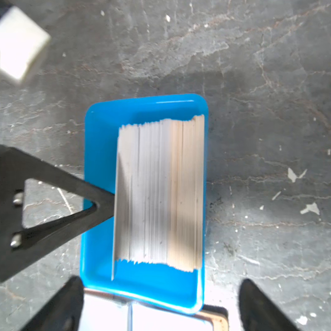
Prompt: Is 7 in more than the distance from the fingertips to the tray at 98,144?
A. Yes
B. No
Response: A

